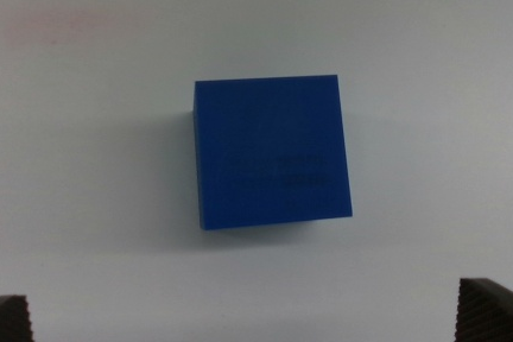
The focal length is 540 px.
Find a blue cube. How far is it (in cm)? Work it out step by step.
Location: (271, 150)
Opposite edges: (198, 156), (343, 142)
Size in the image = √((343 − 198)² + (156 − 142)²) = 146 px
Actual size ≈ 5.1 cm
Depth = focal length × actual size ÷ size in the image = 540 × 5.1 ÷ 146 = 18.9 cm
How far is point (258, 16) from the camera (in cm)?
24.3
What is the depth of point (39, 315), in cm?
21.5
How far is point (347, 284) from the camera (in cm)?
22.9
